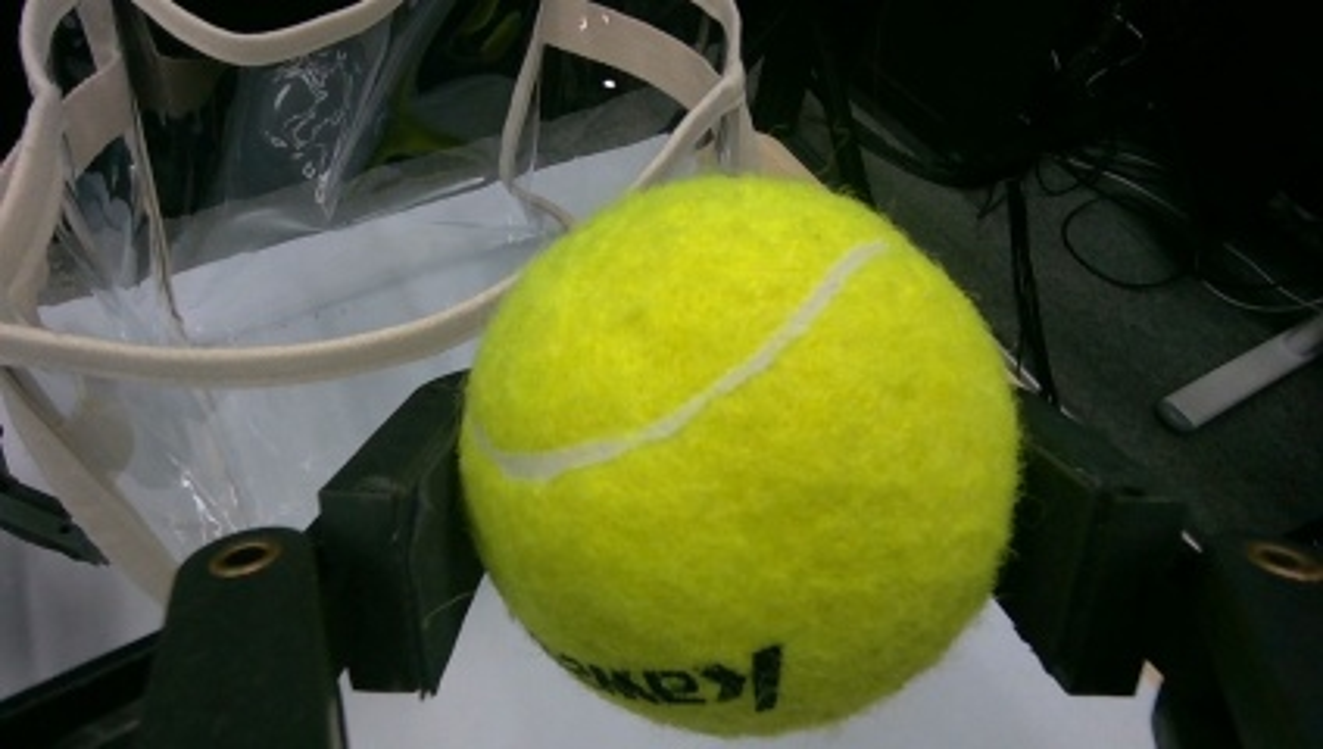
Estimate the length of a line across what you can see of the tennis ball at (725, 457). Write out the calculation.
Real span ≈ 5.9 cm
Edge pixels: (463, 457), (1015, 457)
Apparent span = 1015 - 463 = 552 px
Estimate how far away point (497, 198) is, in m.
0.434
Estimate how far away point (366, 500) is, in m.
0.067
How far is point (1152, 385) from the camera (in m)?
1.238
